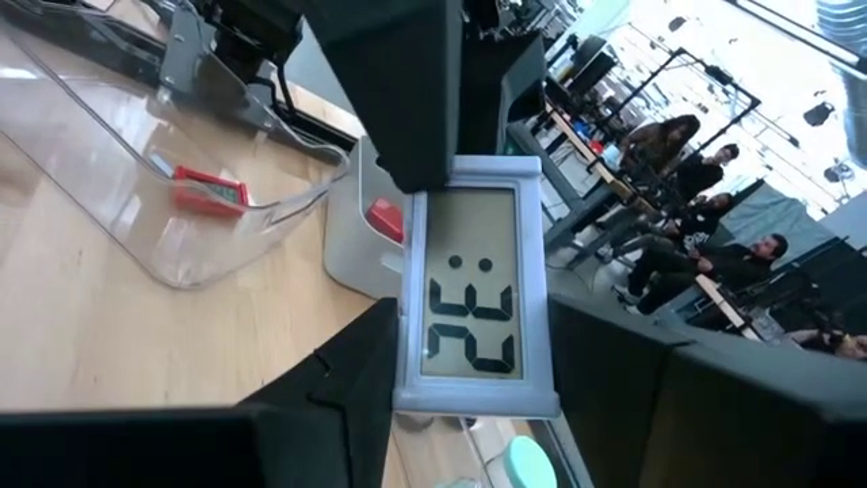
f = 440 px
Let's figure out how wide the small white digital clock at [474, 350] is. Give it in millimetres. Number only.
32
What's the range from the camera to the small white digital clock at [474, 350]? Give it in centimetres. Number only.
9.5
